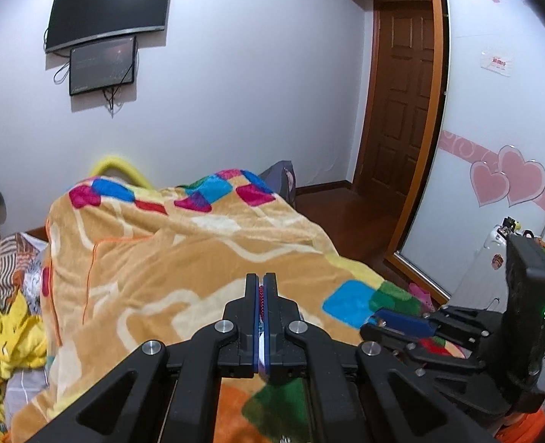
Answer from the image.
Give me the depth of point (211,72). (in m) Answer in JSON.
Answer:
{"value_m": 1.177}
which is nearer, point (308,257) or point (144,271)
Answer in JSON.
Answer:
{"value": "point (144,271)"}
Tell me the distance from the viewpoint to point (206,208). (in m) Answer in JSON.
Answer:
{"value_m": 0.748}
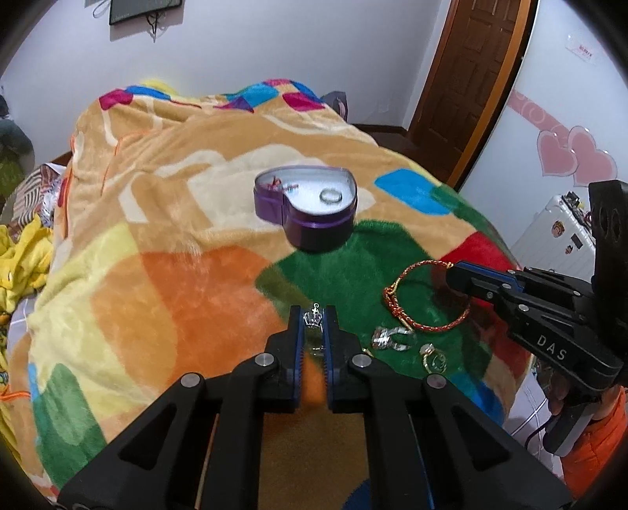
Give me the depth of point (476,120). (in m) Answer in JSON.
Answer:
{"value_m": 1.283}
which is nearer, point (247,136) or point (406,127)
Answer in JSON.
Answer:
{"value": "point (247,136)"}
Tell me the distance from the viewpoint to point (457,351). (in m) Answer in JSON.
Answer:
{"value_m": 0.149}
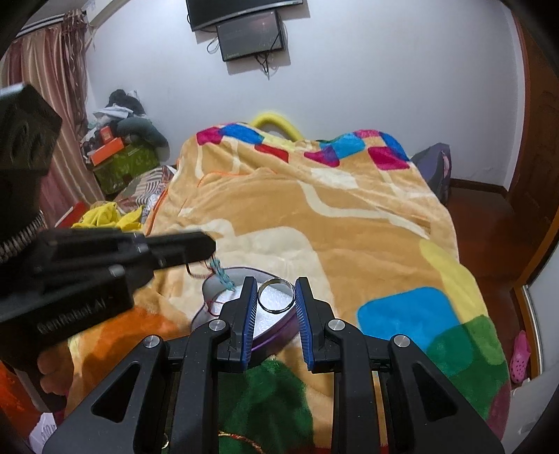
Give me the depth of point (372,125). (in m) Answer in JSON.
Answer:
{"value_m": 1.160}
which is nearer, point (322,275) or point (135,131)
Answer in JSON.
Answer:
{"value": "point (322,275)"}
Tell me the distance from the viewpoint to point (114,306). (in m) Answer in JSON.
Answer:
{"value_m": 0.071}
